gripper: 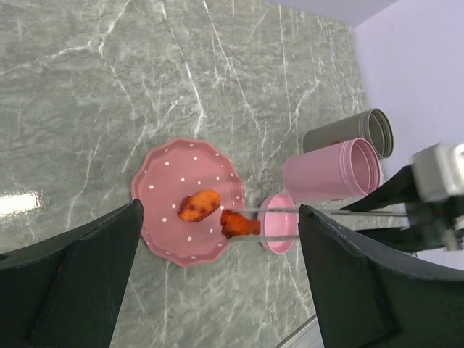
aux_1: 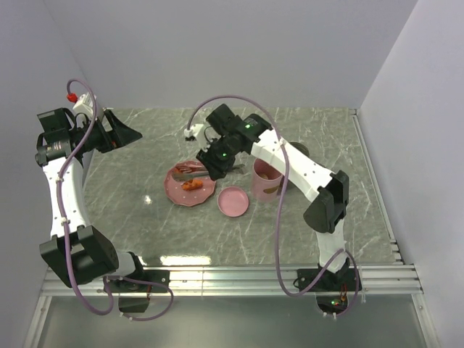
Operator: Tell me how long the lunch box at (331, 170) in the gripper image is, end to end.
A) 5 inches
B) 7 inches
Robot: B) 7 inches
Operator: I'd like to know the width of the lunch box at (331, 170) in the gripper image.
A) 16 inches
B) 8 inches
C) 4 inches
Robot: C) 4 inches
